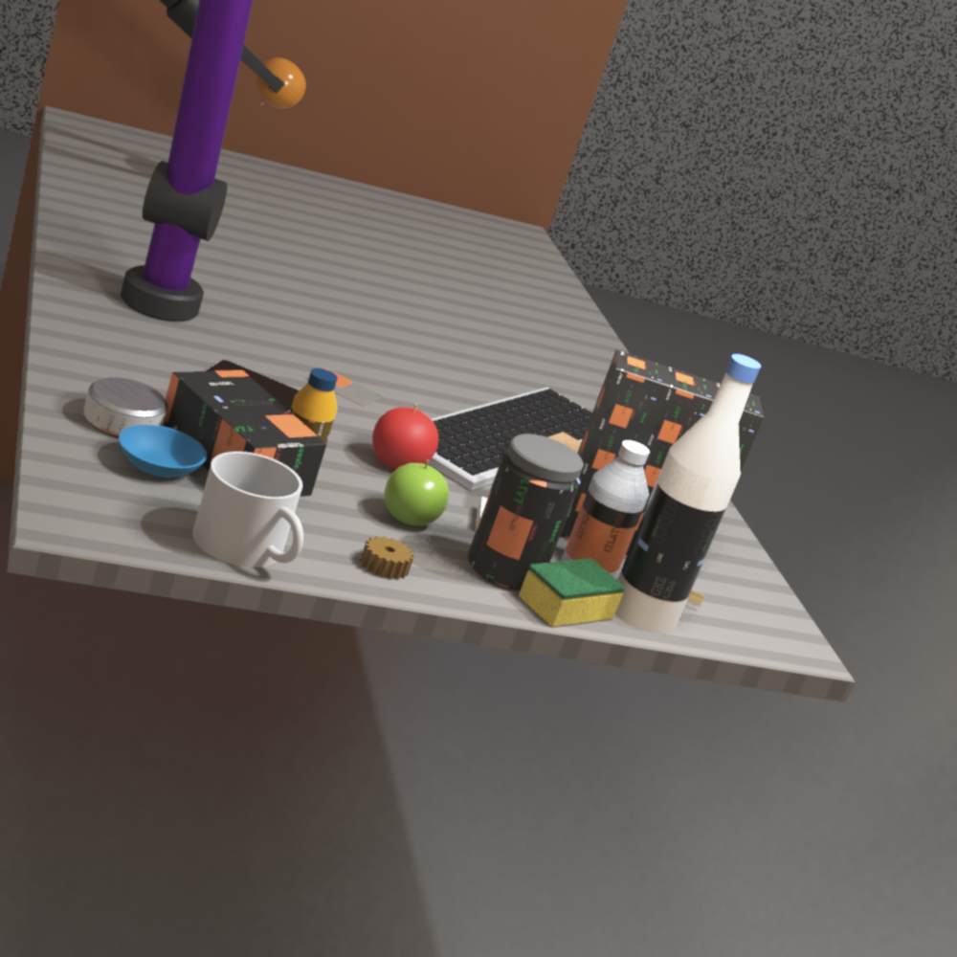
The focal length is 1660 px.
From where the picture was taken, the jar at pixel x=524, y=509 is about 1.7 m away.
From where the picture was taken, the gear at pixel x=387, y=558 is about 1.7 m away.
From where the picture was taken, point x=647, y=718 is about 3.0 m away.
From where the picture was taken, the card at pixel x=354, y=391 is about 2.1 m away.
